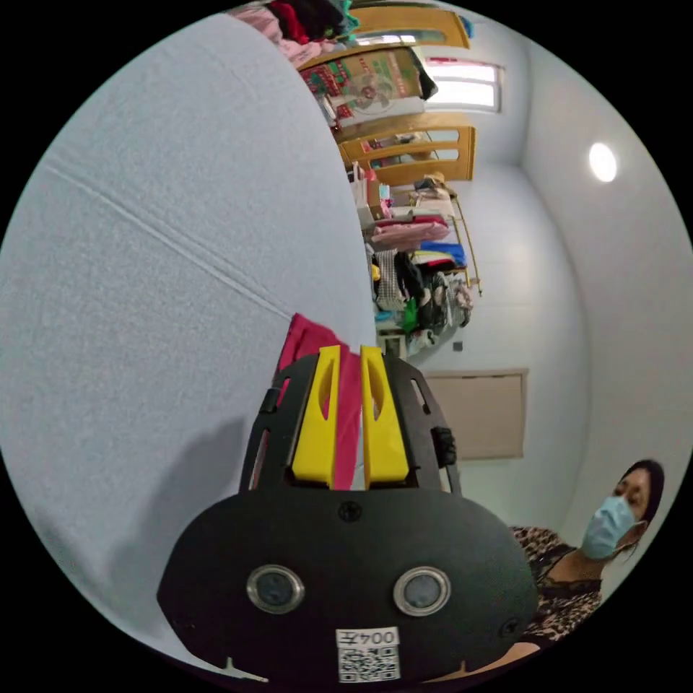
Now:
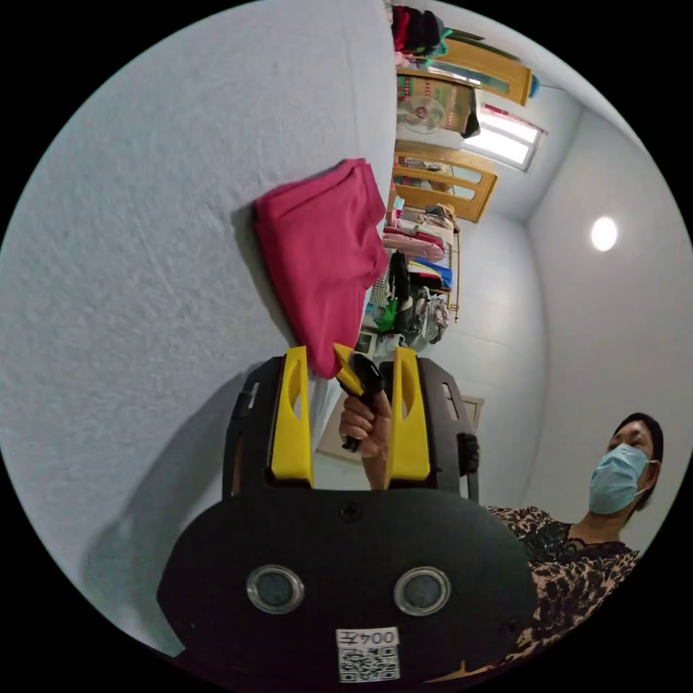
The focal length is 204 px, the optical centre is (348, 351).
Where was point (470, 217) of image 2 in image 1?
[462, 176]
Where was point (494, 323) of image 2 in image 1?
[521, 285]
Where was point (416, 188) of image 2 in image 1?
[398, 165]
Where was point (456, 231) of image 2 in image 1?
[453, 196]
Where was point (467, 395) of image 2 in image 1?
[508, 368]
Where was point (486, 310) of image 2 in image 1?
[509, 273]
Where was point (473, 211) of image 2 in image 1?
[463, 169]
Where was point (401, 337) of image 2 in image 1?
[428, 332]
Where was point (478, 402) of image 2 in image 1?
[522, 372]
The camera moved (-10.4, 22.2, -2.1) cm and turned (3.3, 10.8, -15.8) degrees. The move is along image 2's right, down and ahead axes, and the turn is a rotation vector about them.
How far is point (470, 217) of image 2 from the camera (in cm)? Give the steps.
Same point in image 1: (462, 176)
Lens distortion: too large to triangulate
Depth by eye ≈ 242.0 cm
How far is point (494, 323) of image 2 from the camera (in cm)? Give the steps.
Same point in image 1: (521, 285)
Lens distortion: too large to triangulate
Depth by eye ≈ 212.2 cm
